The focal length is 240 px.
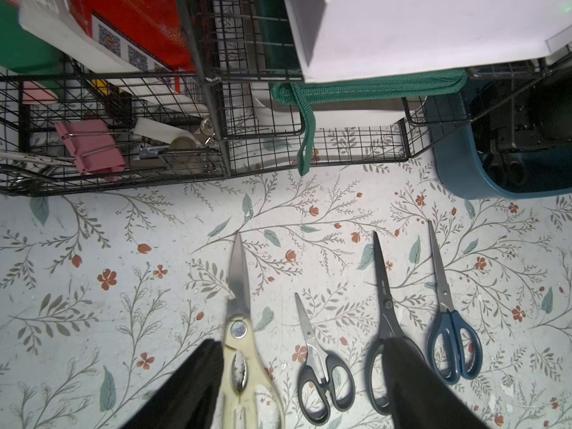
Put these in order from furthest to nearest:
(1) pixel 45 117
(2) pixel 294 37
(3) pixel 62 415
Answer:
1. (1) pixel 45 117
2. (3) pixel 62 415
3. (2) pixel 294 37

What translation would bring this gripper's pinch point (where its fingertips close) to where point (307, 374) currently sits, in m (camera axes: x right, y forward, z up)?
(0.017, 0.147, -0.101)

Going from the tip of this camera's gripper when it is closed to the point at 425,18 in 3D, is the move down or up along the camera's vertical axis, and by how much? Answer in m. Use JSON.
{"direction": "up", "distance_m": 0.134}

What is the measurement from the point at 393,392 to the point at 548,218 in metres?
0.398

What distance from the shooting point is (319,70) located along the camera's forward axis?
12.1cm

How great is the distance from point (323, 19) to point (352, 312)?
9.69 inches

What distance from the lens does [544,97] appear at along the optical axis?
198 mm

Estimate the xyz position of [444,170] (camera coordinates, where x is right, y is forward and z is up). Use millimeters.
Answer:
(191, 278, 49)

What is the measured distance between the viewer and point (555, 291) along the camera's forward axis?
296 mm

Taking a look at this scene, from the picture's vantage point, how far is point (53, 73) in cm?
23.5

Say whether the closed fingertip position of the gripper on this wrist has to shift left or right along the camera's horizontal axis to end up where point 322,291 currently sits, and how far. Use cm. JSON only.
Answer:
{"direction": "right", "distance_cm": 3.4}

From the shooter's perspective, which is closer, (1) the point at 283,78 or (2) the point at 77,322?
(1) the point at 283,78

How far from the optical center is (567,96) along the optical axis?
183mm

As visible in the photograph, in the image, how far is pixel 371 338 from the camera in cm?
25.9

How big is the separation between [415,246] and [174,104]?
0.291 meters

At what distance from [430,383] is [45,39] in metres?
0.248

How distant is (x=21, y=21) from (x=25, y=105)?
142 mm

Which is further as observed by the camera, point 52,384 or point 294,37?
point 52,384

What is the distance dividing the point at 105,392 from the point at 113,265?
4.07 inches

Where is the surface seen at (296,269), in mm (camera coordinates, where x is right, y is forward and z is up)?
(12, 258, -55)

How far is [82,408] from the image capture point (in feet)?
0.719

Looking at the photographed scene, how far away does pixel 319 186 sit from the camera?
274 millimetres

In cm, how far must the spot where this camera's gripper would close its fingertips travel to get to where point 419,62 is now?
15.2

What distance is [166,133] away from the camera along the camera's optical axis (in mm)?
224

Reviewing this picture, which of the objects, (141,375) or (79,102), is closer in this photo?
(141,375)

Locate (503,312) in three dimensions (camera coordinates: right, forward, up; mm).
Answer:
(270, 283, -114)

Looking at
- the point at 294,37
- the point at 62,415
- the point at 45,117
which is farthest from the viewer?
the point at 45,117
